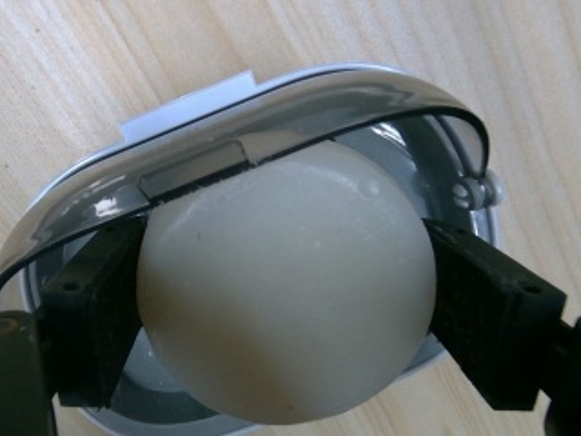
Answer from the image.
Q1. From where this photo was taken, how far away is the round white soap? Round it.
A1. 8 cm or so.

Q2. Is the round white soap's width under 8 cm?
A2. yes

